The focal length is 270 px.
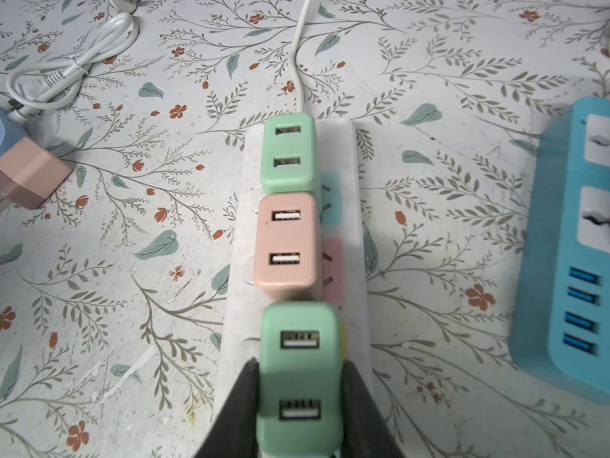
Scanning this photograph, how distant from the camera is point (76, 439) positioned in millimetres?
163

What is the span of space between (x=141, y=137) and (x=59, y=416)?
20.2cm

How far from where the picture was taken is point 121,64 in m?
0.286

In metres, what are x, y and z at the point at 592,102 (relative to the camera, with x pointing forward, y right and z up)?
(0.166, 0.176, 0.073)

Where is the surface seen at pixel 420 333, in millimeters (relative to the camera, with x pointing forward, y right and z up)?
(161, 67, -57)

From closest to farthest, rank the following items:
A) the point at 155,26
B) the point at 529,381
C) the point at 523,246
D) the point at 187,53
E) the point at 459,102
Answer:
the point at 529,381, the point at 523,246, the point at 459,102, the point at 187,53, the point at 155,26

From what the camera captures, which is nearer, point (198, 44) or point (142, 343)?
point (142, 343)

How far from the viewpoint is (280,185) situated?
12.0 cm

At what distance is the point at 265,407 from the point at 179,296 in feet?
0.424

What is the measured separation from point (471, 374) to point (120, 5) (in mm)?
463

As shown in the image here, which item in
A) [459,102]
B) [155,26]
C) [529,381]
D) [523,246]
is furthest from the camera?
[155,26]

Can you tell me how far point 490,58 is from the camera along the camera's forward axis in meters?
0.228

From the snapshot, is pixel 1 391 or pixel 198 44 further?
pixel 198 44

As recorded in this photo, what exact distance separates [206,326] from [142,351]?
4.4 centimetres

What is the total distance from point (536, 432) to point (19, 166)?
0.380 meters

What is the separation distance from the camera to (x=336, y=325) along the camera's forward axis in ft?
0.292

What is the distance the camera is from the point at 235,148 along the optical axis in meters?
0.226

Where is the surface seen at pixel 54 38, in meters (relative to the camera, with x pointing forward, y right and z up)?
(0.321, -0.308, 0.219)

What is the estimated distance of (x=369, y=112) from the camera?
0.223 meters

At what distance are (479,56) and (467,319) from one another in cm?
20.8

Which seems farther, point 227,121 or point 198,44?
point 198,44

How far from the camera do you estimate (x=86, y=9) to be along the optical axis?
33.5 cm

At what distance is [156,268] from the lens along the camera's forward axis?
19.6 cm
